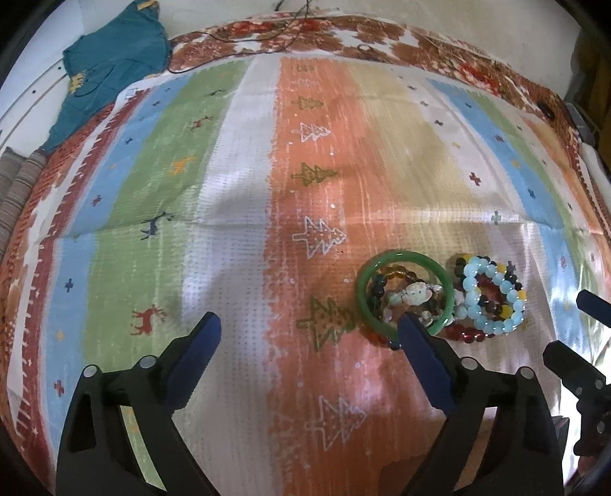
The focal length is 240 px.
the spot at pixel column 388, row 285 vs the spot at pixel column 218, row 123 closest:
the spot at pixel column 388, row 285
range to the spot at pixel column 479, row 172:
224 mm
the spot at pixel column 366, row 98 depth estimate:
280 mm
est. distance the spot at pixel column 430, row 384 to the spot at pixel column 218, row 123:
312 mm
